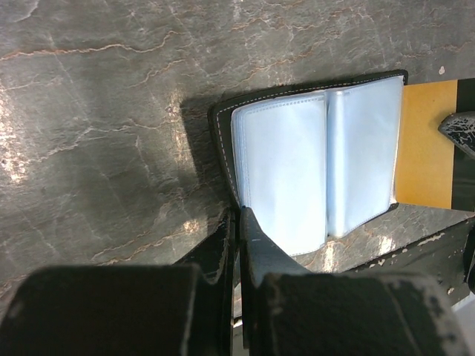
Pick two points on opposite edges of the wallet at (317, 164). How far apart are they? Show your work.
Real size ≈ 9.8 cm
Edge pixels: (306, 84), (327, 235)
Size in the image = √((327 - 306)² + (235 - 84)²) = 152 px
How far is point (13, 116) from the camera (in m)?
0.11
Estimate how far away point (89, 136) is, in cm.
11.9
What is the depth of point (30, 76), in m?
0.10
